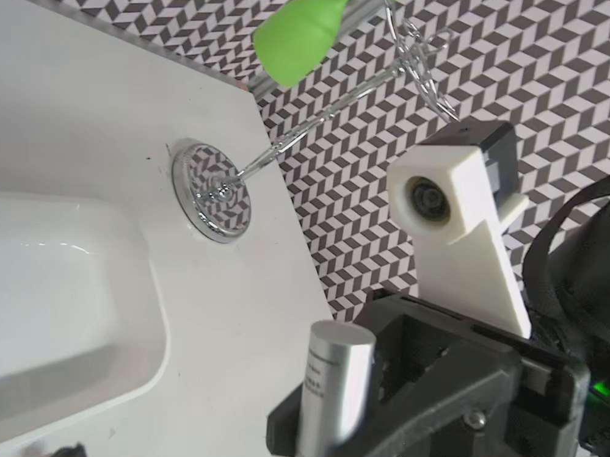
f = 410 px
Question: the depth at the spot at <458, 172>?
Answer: 15.5 centimeters.

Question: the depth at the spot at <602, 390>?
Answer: 24.0 centimeters.

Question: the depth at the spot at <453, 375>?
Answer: 16.0 centimeters.

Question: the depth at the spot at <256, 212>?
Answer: 73.9 centimeters.

